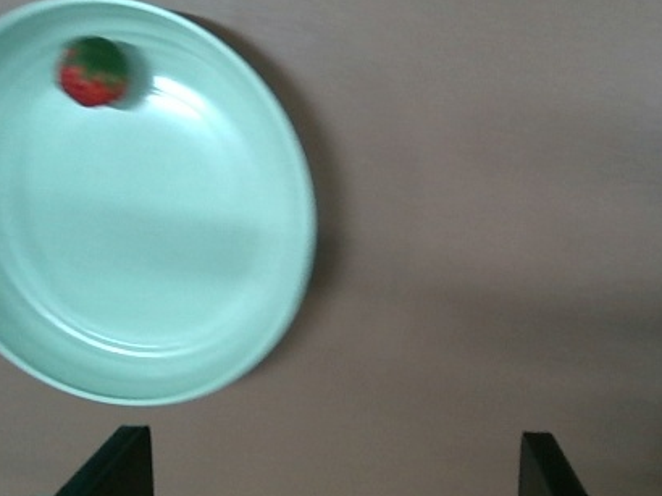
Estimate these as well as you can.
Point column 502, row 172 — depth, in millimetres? 289 mm.
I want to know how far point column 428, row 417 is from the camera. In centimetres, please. 32.9 cm.
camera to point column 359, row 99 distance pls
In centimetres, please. 29.3 cm.
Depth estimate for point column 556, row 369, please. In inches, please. 12.2 in.
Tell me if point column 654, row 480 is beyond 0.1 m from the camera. Yes.
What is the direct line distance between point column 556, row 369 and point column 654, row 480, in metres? 0.081 m.
